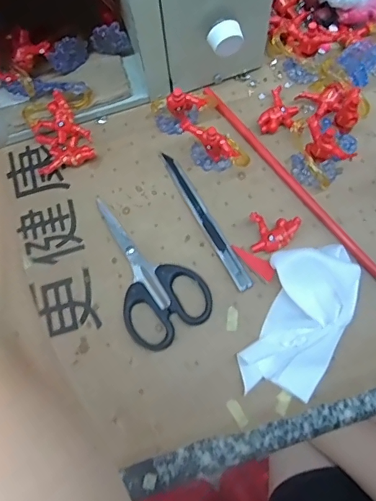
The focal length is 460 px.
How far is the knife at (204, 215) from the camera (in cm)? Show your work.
Edge pixels: (164, 153), (247, 289)
Physical size across the line of sight: about 12.8 cm
Apparent size = sqrt((247 - 164)^2 + (289 - 153)^2) = 159 px
Depth = focal length * physical size / apparent size = 460 * 12.8 / 159 = 37.0 cm
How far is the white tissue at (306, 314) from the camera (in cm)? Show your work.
Edge pixels: (339, 244), (289, 393)
Physical size across the line of sight: about 11.1 cm
Apparent size = sqrt((339 - 289)^2 + (393 - 244)^2) = 157 px
Depth = focal length * physical size / apparent size = 460 * 11.1 / 157 = 32.5 cm
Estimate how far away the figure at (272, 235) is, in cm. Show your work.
Edge pixels: (249, 219), (301, 219)
Physical size across the line of sight: about 4.0 cm
Apparent size = 301 - 249 = 52 px
Depth = focal length * physical size / apparent size = 460 * 4.0 / 52 = 35.4 cm
